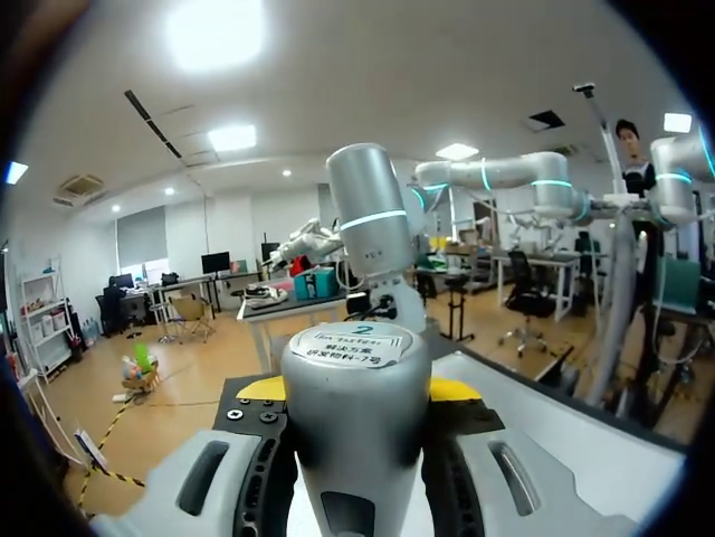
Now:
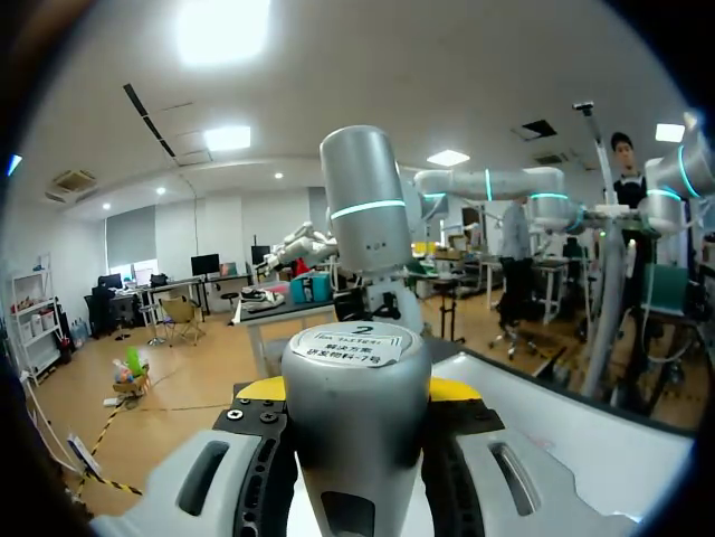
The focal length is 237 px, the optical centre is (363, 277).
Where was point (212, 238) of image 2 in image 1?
[223, 237]
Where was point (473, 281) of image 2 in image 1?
[484, 276]
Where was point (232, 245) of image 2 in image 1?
[243, 243]
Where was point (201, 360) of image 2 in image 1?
[210, 357]
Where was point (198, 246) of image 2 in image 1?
[208, 245]
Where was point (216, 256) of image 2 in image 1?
[226, 254]
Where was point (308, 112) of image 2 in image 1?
[312, 109]
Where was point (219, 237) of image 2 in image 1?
[229, 235]
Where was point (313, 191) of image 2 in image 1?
[322, 188]
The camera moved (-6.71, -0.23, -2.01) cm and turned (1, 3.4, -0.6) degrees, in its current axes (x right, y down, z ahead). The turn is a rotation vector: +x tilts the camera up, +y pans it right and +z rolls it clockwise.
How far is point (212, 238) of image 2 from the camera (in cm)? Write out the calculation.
Match in image 1: (223, 237)
Lens distortion: too large to triangulate
Depth by eye ~ 408.4 cm
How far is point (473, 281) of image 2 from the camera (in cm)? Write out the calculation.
Match in image 1: (484, 276)
Lens distortion: too large to triangulate
Depth by eye ~ 435.3 cm
